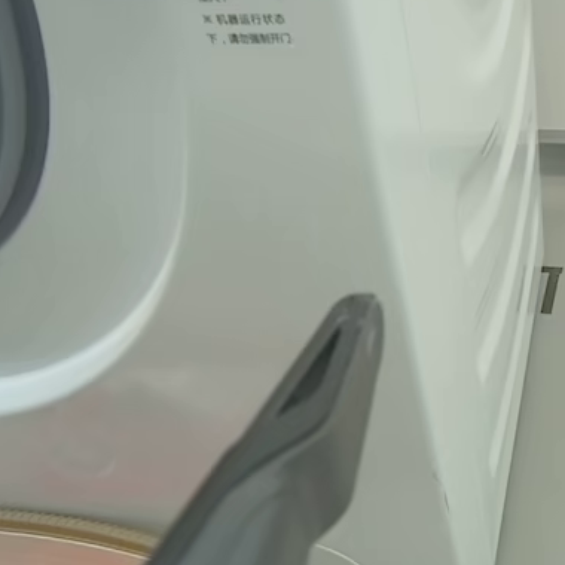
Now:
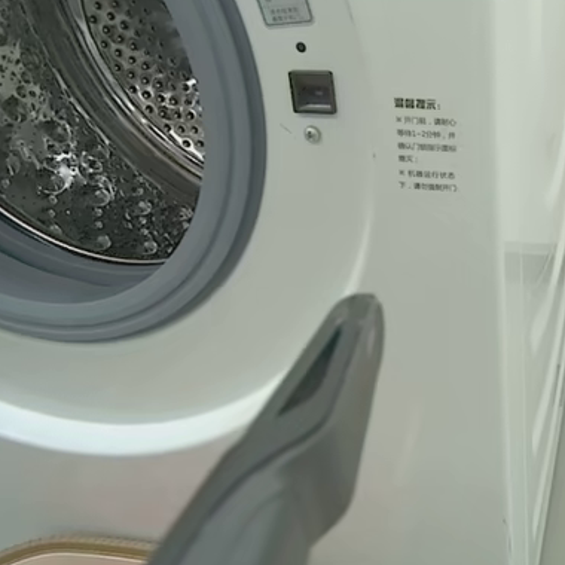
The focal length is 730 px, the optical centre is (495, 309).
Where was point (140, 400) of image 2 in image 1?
out of view
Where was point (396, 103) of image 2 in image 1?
out of view
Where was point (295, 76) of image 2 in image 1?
out of view
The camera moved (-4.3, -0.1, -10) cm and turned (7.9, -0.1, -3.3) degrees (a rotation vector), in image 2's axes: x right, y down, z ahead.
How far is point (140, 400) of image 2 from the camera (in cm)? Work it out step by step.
Match in image 1: out of view, so can't triangulate
Depth by eye ≈ 47.2 cm
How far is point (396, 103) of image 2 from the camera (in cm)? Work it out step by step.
Match in image 1: out of view, so can't triangulate
Depth by eye ≈ 32.9 cm
